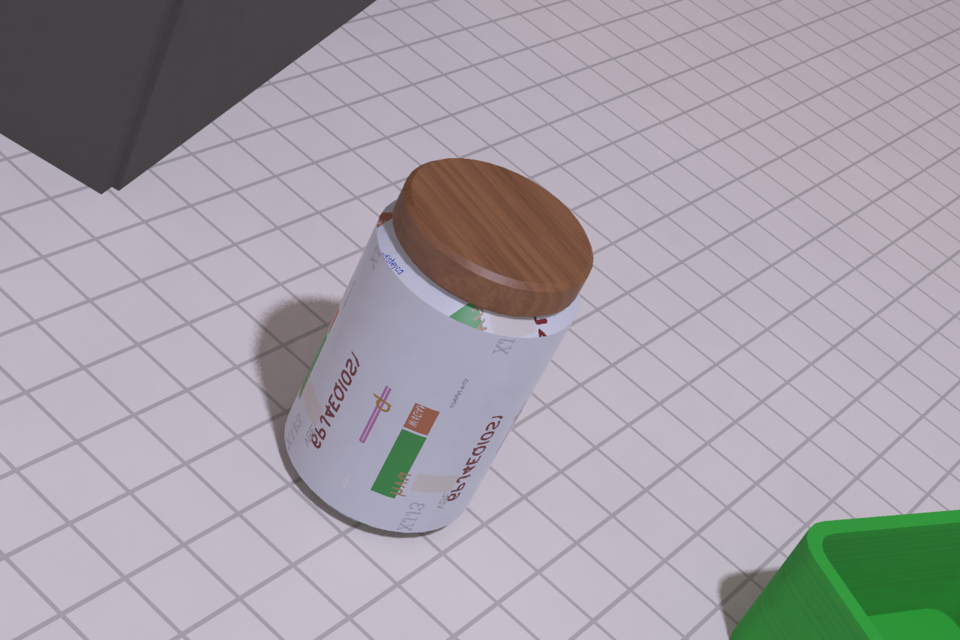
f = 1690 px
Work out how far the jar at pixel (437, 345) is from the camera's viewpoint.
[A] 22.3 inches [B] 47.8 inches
[A]
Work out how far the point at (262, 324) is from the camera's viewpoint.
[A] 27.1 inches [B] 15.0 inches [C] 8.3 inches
[A]
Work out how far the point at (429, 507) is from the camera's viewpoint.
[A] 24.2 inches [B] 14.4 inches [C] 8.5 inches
[A]
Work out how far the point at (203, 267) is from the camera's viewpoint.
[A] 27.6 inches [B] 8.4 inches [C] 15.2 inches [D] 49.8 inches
[A]
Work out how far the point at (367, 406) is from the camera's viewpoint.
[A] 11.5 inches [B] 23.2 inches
[B]
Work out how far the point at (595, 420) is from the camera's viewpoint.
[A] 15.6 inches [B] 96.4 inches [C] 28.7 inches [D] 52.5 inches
[C]
